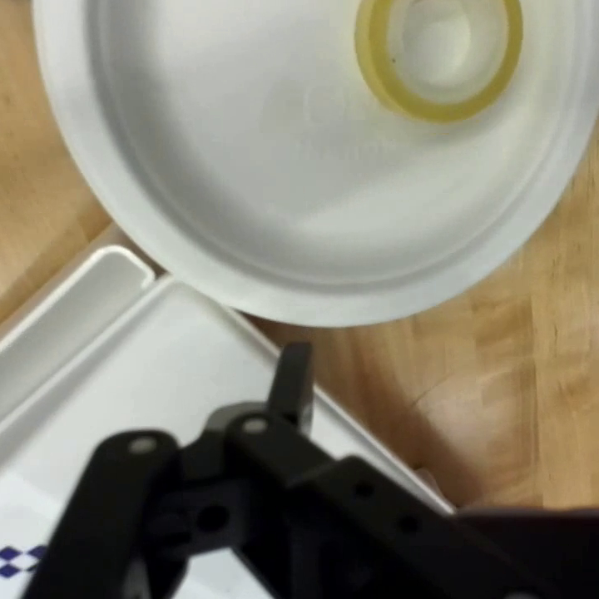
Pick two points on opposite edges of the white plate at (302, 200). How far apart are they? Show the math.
Physical size ~ 14.2 cm
Edges: (76, 163), (578, 163)
Apparent size = 578 - 76 = 502 px
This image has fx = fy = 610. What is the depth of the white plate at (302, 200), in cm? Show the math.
Distance from the camera = focal length * physical size / apparent size = 610 * 14.2 / 502 = 17.3 cm
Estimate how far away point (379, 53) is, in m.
0.16
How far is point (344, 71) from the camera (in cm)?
17.2
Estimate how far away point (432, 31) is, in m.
0.17
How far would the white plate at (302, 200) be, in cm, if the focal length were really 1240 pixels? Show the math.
Distance from the camera = focal length * physical size / apparent size = 1240 * 14.2 / 502 = 35.1 cm
